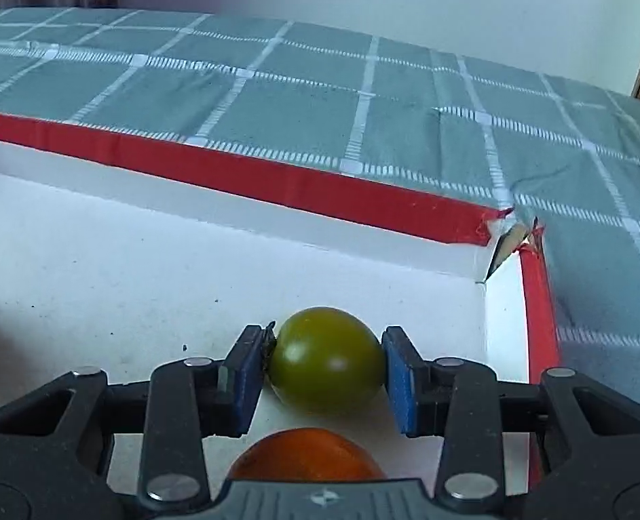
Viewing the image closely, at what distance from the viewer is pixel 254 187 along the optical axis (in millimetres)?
210

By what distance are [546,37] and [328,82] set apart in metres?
0.670

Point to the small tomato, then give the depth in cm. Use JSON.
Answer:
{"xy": [327, 356], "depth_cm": 12.6}

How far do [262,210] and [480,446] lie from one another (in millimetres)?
160

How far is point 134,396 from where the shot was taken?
0.088 meters

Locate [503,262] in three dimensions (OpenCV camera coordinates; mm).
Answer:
(76, 2, 202)

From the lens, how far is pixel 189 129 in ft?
0.964

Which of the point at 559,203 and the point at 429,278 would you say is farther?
the point at 559,203

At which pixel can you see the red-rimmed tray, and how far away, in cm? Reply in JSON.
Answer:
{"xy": [220, 175], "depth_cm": 21.0}

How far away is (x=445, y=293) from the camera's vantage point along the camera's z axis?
204 mm

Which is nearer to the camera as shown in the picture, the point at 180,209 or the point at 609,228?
the point at 180,209

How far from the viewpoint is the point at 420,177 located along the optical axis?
278 mm

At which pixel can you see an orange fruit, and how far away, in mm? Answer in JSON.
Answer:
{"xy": [305, 455], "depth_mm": 116}

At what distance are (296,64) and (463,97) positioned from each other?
0.139 meters

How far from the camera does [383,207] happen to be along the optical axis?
205 millimetres

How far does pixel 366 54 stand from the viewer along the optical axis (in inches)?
17.18

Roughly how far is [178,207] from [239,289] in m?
0.052

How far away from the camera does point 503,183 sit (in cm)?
28.6

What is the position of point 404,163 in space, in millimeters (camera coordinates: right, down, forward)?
(49, -55, 288)

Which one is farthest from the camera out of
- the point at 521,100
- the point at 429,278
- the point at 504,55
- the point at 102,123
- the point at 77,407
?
the point at 504,55
